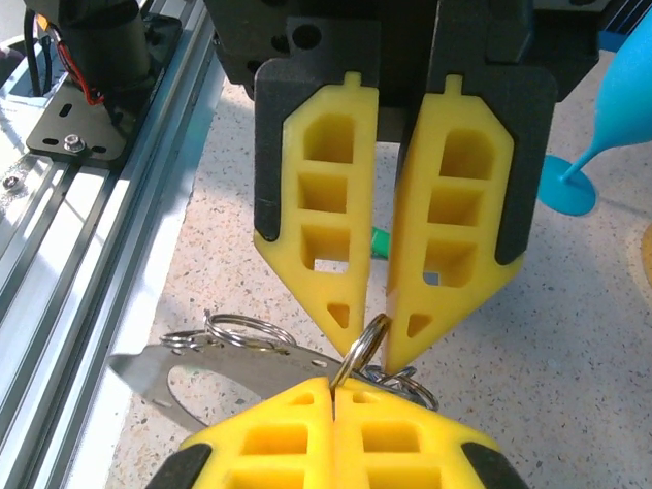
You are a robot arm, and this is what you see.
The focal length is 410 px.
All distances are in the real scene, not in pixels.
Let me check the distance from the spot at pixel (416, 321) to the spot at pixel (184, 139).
The distance is about 32.6 centimetres.
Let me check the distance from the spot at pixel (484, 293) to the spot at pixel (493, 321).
The distance is about 23.5 centimetres.
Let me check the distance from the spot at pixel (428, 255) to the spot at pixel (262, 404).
The distance is about 4.9 centimetres.
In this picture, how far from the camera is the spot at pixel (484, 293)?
About 8.8 centimetres from the camera.
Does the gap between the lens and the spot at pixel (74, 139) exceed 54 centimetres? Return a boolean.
false
